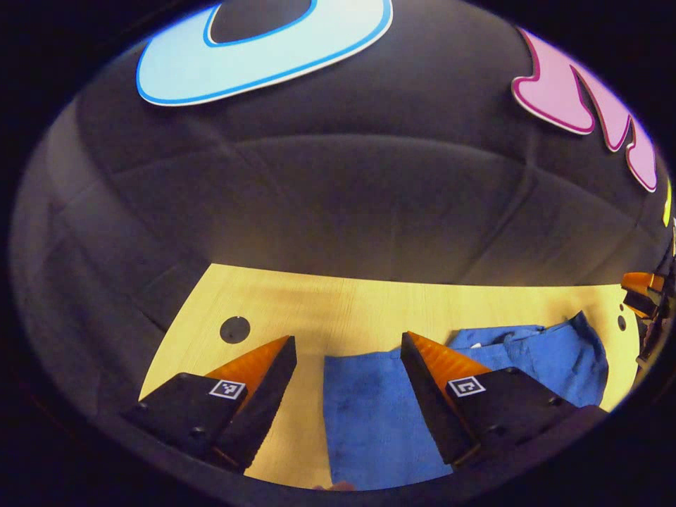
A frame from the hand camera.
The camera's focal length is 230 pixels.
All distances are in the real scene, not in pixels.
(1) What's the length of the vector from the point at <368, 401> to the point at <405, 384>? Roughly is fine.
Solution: As the crow flies, the point at <368, 401> to the point at <405, 384> is 6 centimeters.
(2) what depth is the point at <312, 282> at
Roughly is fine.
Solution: The depth of the point at <312, 282> is 43 centimeters.
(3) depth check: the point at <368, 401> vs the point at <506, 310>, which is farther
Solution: Given the point at <368, 401> and the point at <506, 310>, the farther one from the lens is the point at <506, 310>.
